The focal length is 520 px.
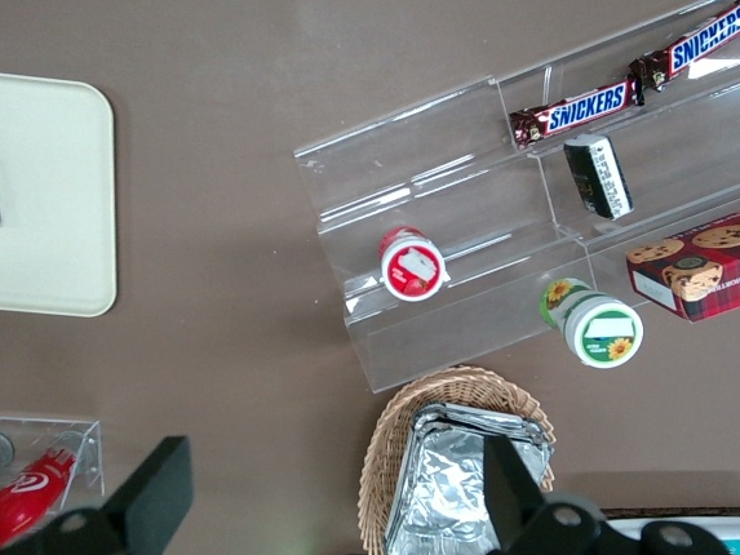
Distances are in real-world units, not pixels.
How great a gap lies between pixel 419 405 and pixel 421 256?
27.2 cm

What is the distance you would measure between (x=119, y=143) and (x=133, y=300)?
0.583ft

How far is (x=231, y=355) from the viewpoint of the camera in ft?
2.046

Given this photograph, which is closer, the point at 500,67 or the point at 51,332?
the point at 500,67

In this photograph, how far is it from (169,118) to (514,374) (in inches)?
19.60

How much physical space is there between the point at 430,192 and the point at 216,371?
0.334m

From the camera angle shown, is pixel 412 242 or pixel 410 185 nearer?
pixel 412 242

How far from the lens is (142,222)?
58.0 cm

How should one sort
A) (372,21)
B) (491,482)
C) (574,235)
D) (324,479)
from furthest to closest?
(324,479) > (574,235) > (372,21) > (491,482)

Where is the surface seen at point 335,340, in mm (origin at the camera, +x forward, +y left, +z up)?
(620, 42, -75)

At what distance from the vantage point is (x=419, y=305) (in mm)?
576

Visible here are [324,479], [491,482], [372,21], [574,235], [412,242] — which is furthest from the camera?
[324,479]

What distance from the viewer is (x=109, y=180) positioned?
56.6 centimetres

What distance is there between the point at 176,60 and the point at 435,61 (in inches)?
10.68

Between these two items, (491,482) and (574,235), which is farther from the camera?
(574,235)

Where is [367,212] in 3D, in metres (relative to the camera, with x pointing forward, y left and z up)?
(0.572, 0.003, 0.073)

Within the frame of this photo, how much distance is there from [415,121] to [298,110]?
0.126m

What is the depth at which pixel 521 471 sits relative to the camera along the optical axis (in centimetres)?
11.9

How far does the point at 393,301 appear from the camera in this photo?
55.6 centimetres

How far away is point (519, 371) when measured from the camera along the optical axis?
63.5cm

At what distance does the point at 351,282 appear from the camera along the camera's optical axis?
1.951ft

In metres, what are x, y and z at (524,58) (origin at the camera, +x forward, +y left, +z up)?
(0.538, -0.164, 0.232)

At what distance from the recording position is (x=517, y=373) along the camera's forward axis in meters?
0.636
